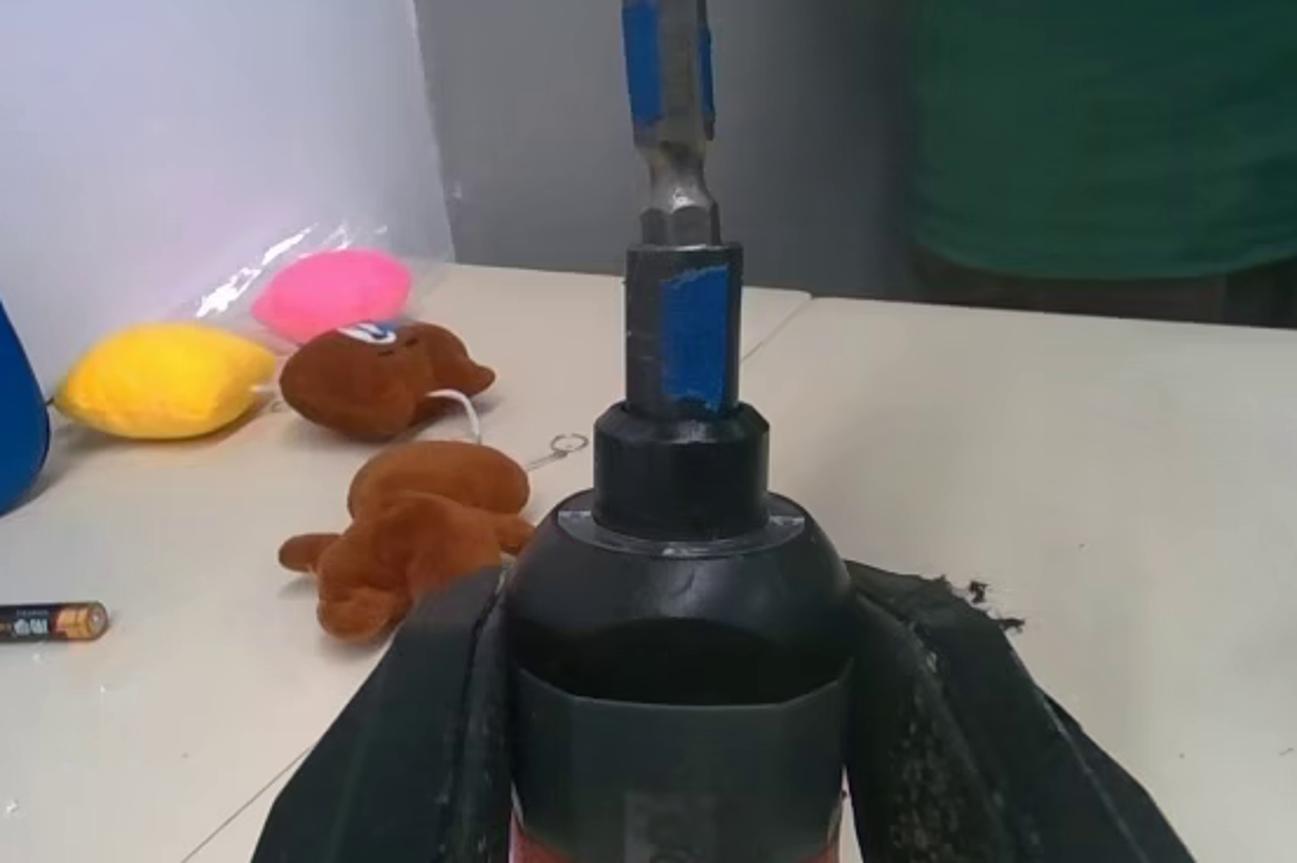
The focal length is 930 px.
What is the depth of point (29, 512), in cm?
46.7
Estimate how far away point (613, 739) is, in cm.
7.9
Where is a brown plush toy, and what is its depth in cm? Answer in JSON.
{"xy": [435, 505], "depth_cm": 33.0}
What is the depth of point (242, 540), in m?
0.417
